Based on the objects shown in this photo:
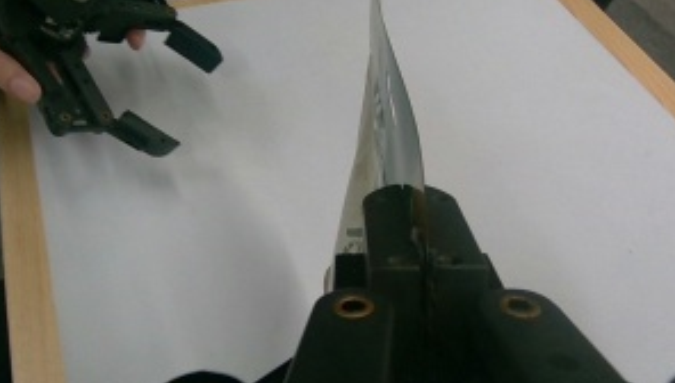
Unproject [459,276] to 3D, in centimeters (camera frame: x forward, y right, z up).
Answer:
(7.8, 1.9, -1.4)

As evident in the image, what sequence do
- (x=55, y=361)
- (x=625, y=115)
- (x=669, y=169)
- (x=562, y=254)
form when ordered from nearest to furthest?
(x=55, y=361) → (x=562, y=254) → (x=669, y=169) → (x=625, y=115)

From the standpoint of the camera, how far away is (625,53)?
0.467 meters

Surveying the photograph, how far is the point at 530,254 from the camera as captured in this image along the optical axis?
0.340 meters

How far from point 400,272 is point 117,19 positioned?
0.320 m

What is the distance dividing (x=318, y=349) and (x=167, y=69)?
15.70 inches

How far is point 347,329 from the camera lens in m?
0.066

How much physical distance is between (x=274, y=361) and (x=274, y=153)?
0.153 metres

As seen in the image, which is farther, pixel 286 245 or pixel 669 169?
pixel 669 169

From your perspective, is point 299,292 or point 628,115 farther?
point 628,115

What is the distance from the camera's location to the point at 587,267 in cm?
33.6

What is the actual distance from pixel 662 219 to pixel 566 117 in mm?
111

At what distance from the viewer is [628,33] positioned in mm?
1458

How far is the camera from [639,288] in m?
0.330

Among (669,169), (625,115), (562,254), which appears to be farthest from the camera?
(625,115)

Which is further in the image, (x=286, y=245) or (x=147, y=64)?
(x=147, y=64)

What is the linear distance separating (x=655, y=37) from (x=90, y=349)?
5.586 feet

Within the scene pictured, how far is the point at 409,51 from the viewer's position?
1.460ft

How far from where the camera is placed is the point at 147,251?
0.329m

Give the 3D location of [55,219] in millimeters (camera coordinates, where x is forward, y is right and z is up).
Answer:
(339, -187, -19)

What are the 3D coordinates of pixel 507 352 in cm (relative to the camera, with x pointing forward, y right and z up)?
(6.1, 2.2, -2.0)

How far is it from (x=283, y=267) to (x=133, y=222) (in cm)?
10.7

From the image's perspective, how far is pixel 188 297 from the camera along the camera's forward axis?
31.4 cm
